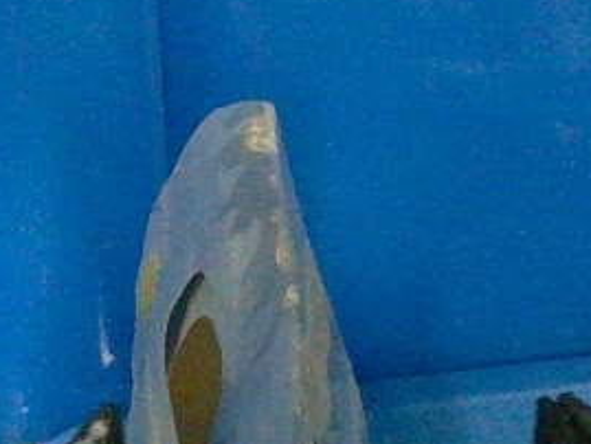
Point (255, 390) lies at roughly 0.097 meters from the camera.
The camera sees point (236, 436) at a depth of 0.097 meters.
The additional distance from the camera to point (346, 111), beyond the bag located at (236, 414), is 0.125 meters.
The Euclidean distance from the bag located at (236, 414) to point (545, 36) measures 0.159 meters.
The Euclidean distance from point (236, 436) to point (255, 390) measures 0.005 meters.
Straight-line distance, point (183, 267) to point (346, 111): 0.101 meters.
